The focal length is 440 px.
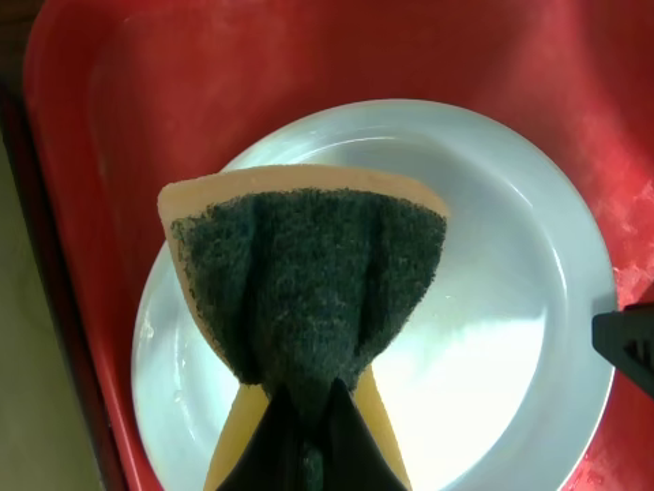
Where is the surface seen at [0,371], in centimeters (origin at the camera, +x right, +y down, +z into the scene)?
(-11.6, 4.5, 15.3)

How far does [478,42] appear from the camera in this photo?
0.178m

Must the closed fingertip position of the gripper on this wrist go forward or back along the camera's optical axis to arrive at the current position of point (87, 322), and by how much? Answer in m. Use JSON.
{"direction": "forward", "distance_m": 0.054}

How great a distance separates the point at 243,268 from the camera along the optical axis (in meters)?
0.085

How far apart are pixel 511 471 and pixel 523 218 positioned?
0.373 feet

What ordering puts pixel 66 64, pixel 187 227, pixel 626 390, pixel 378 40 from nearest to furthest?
pixel 187 227 < pixel 66 64 < pixel 378 40 < pixel 626 390

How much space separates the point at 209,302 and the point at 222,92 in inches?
4.00

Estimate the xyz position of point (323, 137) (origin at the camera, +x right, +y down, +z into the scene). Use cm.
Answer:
(-0.1, -4.0, 16.2)

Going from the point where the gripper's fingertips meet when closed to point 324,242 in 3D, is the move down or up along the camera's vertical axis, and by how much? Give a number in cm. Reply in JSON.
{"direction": "up", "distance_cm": 3.5}

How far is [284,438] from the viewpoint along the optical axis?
0.068 meters

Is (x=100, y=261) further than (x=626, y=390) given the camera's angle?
No

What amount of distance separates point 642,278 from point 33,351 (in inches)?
10.18

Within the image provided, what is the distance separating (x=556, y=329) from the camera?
0.650 ft

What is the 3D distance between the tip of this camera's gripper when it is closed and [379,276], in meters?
0.031

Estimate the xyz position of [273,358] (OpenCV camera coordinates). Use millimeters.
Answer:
(-11, 22, 86)

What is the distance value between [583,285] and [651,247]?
0.045 metres

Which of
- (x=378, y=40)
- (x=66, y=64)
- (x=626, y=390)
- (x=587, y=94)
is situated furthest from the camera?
(x=626, y=390)

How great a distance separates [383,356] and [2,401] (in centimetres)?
14.4

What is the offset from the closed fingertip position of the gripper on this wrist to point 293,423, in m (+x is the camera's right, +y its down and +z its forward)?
(-0.002, -0.004, -0.021)

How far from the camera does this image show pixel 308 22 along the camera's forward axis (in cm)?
16.3

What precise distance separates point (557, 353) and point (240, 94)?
0.174 m

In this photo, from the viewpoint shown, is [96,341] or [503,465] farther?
[503,465]

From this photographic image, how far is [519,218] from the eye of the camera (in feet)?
0.614

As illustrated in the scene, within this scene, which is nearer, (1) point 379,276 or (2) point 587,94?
(1) point 379,276

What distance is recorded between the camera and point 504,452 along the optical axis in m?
0.201

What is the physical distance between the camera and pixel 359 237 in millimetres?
88

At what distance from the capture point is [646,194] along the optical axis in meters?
0.202
